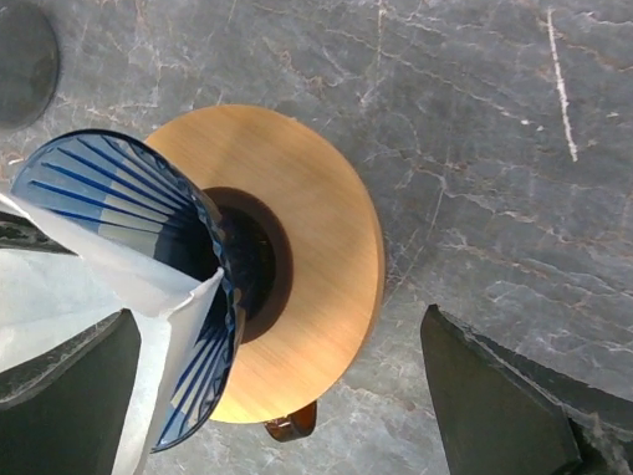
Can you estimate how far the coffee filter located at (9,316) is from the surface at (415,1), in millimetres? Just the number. 228
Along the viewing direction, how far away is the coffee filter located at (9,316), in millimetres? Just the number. 154
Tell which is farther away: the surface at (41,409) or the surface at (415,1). surface at (415,1)
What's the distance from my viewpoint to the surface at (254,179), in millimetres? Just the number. 196
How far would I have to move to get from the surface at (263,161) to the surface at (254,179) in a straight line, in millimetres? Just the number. 7
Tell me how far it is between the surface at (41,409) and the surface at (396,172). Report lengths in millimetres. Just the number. 216
